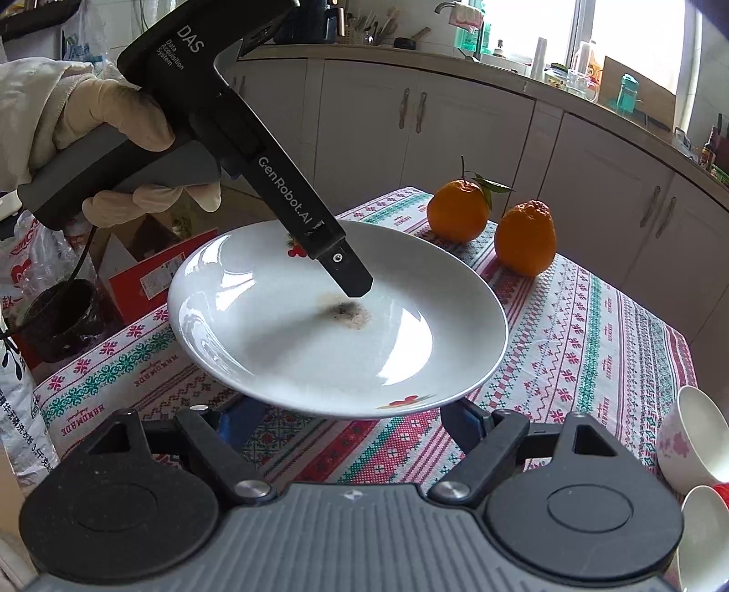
Operator: Which lies at a shorter distance from the camera: point (89, 287) or the plate at (283, 328)? Reply in plain English.
Robot: The plate at (283, 328) sits closer.
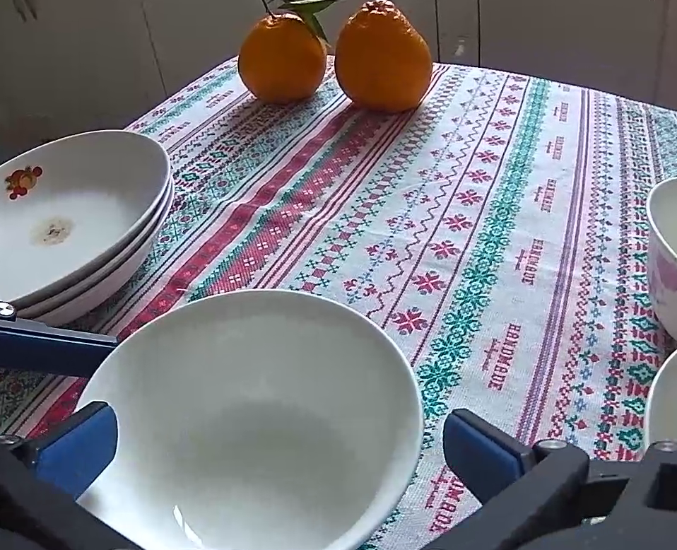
Operator: Which lies at a shorter distance from the camera: the plain bowl at (249, 419) or point (291, 178)? Reply in plain English.
Robot: The plain bowl at (249, 419) sits closer.
